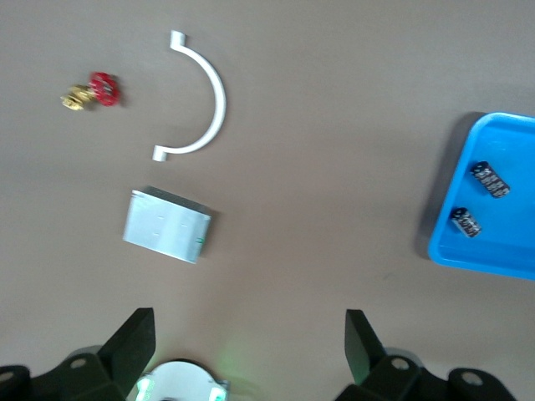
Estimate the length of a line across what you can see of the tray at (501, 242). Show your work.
Real span ≈ 26.6 cm
Edge pixels: (480, 270), (505, 113)
Apparent span = √((505 - 480)² + (270 - 113)²) = 159 px
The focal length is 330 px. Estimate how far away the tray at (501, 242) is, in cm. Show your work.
Depth = focal length × real span / apparent span = 330 × 26.6 / 159 = 55.2 cm
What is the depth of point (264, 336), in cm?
66.3
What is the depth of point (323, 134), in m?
0.527
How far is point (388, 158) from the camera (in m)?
0.537
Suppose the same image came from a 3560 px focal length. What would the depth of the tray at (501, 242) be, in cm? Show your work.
Depth = focal length × real span / apparent span = 3560 × 26.6 / 159 = 595.6 cm
